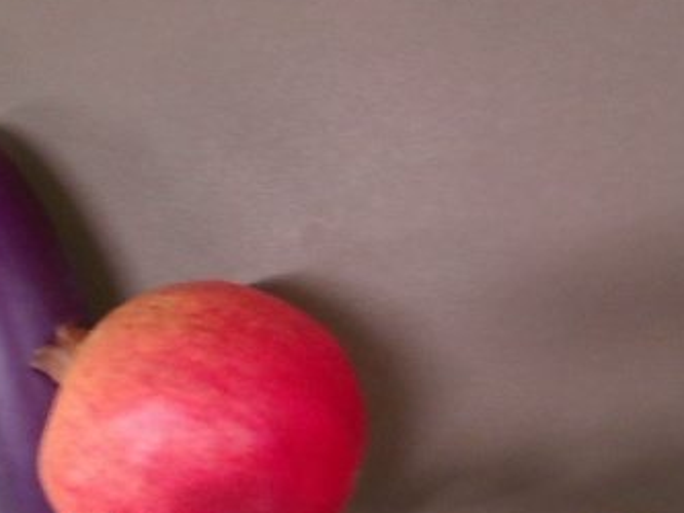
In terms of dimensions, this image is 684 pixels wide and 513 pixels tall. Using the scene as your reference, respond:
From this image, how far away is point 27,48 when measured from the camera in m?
0.263

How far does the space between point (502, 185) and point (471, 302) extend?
34 millimetres

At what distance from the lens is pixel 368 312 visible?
0.235m

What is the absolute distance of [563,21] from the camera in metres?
0.215

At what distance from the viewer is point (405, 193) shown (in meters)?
0.230

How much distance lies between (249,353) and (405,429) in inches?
2.75

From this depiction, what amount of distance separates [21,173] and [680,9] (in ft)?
0.651

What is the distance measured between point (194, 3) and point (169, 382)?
12.7 centimetres

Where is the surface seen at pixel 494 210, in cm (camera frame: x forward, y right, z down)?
(22.3, 4.3, -1.3)

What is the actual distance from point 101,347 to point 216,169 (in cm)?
7.9

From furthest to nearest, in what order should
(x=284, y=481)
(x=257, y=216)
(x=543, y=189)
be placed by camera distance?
(x=257, y=216) → (x=543, y=189) → (x=284, y=481)

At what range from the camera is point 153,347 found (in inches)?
7.10

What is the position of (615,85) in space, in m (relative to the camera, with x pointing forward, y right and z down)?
(0.212, 0.075, -0.047)

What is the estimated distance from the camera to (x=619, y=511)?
0.709 ft

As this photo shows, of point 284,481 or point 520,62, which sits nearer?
point 284,481

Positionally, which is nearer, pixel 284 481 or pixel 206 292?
pixel 284 481

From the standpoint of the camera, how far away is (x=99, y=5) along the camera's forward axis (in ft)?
0.837

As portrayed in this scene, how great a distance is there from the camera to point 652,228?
0.690 ft

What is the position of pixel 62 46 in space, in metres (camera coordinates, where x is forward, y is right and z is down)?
(0.260, -0.088, -0.067)

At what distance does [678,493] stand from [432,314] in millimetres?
84

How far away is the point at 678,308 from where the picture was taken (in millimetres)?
209

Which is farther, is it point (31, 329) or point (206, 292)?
point (31, 329)

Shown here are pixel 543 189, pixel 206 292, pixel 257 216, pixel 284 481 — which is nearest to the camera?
pixel 284 481
